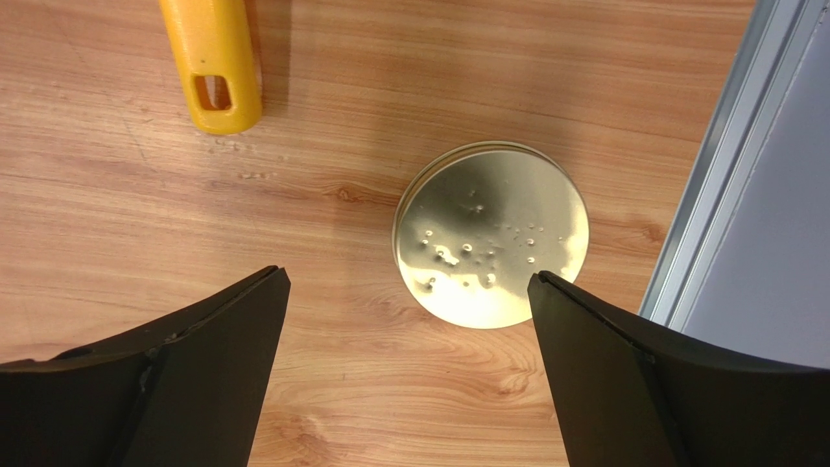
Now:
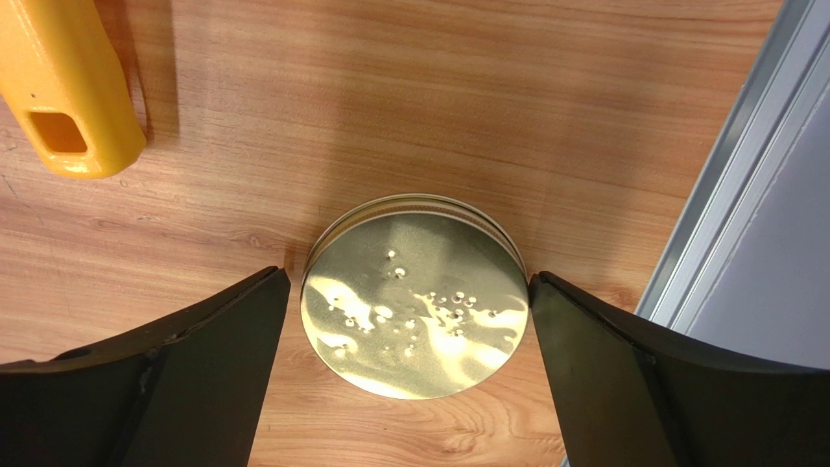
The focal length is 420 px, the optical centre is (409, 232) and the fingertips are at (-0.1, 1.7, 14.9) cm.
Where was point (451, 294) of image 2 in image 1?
[523, 225]
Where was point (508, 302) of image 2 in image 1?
[572, 229]
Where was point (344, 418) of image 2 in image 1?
[412, 362]
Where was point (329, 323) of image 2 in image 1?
[420, 259]
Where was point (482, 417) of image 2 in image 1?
[534, 355]
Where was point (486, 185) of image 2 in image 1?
[538, 136]
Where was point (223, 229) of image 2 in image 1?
[317, 185]
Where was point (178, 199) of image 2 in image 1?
[281, 159]
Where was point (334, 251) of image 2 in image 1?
[426, 192]
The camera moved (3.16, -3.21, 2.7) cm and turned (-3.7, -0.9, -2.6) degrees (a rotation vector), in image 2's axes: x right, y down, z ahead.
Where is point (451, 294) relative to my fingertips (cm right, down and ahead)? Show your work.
In image 1: (523, 225)
Lens distortion: small
With the camera's turn undone = (523, 225) rotated by (3.7, 0.9, 2.6) degrees = (531, 203)
Disparity in y = 203 − 294 = -91 px
Pixels from centre = 203 − 232 = -29 px
Depth = (focal length × move down − pixels from centre × move ahead) ÷ disparity = (420 × (-3.21) − (-29) × 2.7) ÷ (-91) = (-1348.2 − (-78.3)) ÷ (-91) = -1269.9 ÷ (-91) = 14.0 cm
Right of the camera = (x − centre x) × depth ÷ focal length = (451 − 409) × 14.0 ÷ 420 = 1.4 cm
Down from the camera = (y − centre y) × depth ÷ focal length = (294 − 232) × 14.0 ÷ 420 = 2.1 cm
From the fingertips = (right, down, depth) − fingertips = (1.4, 2.1, 14.0) − (-0.1, 1.7, 14.9) = (1.5, 0.4, -0.9) cm
Between the fingers? yes
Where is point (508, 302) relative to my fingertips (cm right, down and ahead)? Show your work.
In image 1: (572, 229)
Lens distortion: small
With the camera's turn undone = (572, 229) rotated by (3.7, 0.9, 2.6) degrees = (581, 209)
Disparity in y = 209 − 302 = -93 px
Pixels from centre = 209 − 232 = -23 px
Depth = (focal length × move down − pixels from centre × move ahead) ÷ disparity = (420 × (-3.21) − (-23) × 2.7) ÷ (-93) = (-1348.2 − (-62.1)) ÷ (-93) = -1286.1 ÷ (-93) = 13.8 cm
Right of the camera = (x − centre x) × depth ÷ focal length = (508 − 409) × 13.8 ÷ 420 = 3.3 cm
Down from the camera = (y − centre y) × depth ÷ focal length = (302 − 232) × 13.8 ÷ 420 = 2.3 cm
From the fingertips = (right, down, depth) − fingertips = (3.3, 2.3, 13.8) − (-0.1, 1.7, 14.9) = (3.4, 0.6, -1.1) cm
Between the fingers? maybe
